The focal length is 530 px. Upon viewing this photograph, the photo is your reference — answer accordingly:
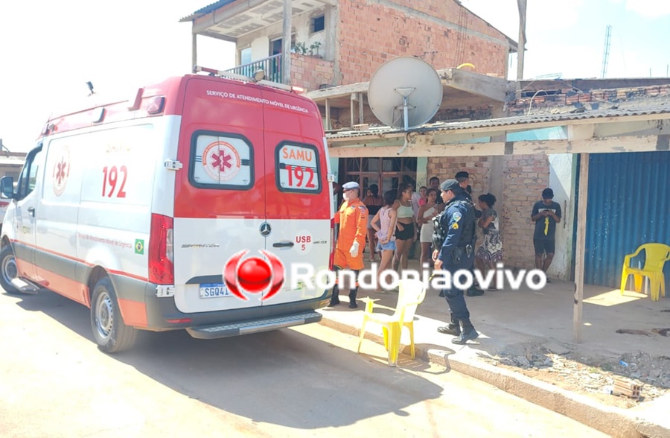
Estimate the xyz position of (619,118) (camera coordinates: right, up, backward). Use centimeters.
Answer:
(261, 92, -488)

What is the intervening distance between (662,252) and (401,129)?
450 cm

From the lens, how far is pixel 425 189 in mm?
9727

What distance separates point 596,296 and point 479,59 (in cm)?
1156

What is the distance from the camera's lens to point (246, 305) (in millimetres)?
4820

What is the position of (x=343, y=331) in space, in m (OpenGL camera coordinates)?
(0.10, -1.37, -6.48)

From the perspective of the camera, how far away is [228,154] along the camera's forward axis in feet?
15.4

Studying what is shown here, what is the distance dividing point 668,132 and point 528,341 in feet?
8.16

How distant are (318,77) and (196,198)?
9853mm

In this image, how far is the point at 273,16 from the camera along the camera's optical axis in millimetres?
15664

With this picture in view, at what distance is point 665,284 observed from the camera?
813cm

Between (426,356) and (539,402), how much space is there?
128 cm

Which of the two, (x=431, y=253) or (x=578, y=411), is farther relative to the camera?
(x=431, y=253)

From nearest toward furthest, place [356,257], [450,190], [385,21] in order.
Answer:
[450,190] < [356,257] < [385,21]

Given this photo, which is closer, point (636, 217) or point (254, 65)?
point (636, 217)

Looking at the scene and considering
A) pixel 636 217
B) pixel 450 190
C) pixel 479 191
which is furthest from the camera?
pixel 479 191

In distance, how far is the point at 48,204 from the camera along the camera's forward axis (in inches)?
246

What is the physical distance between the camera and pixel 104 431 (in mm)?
3605

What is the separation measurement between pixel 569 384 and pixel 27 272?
649cm

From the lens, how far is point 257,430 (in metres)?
3.71

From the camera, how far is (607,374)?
4801 mm

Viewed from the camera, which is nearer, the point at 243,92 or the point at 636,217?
the point at 243,92

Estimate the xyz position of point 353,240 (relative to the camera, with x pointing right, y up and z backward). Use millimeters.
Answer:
(244, -284, -7098)
